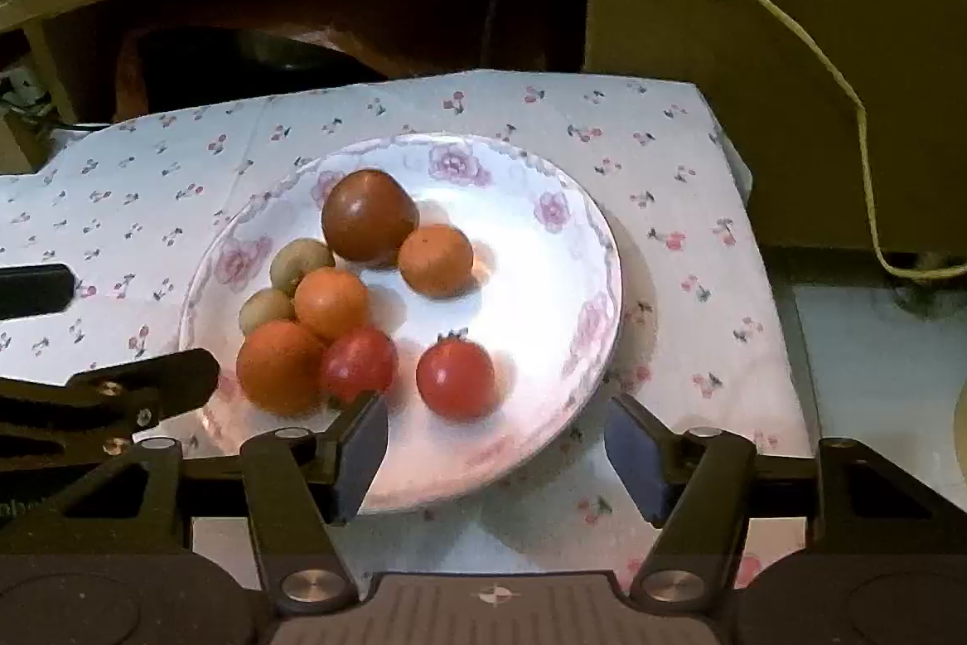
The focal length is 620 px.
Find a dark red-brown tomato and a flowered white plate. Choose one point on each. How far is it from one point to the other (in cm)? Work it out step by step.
Dark red-brown tomato: at (368, 216), depth ≈ 25.0 cm
Flowered white plate: at (536, 270), depth ≈ 25.8 cm
Difference across the image ≈ 7.3 cm
Depth difference = 25.8 − 25.0 = 0.8 cm
Total distance = √(difference across the image² + depth difference²) = √(7.3² + 0.8²) = 7.3 cm
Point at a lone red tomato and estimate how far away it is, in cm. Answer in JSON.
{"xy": [456, 380], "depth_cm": 20.9}
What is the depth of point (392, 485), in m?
0.199
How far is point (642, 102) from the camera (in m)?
0.344
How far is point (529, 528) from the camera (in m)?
0.198
